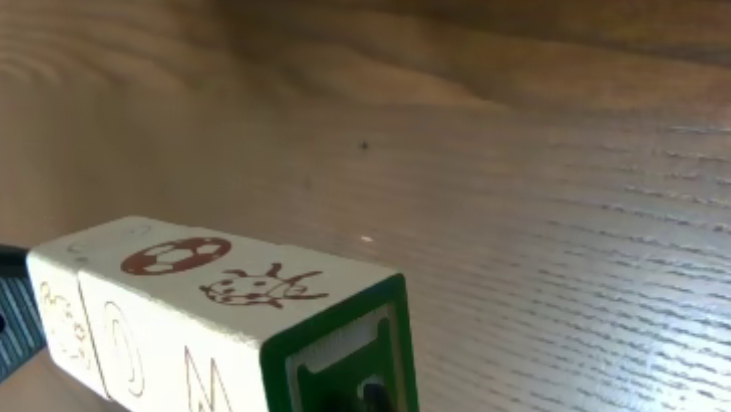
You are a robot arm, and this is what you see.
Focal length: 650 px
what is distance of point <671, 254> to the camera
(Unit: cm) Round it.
17 centimeters

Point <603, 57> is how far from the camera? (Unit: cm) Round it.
17 centimeters

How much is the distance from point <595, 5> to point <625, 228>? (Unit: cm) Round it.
6 centimeters

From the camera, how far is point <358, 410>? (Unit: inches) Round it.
3 inches

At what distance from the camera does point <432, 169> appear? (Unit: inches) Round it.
9 inches

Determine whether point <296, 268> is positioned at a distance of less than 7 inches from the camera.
Yes

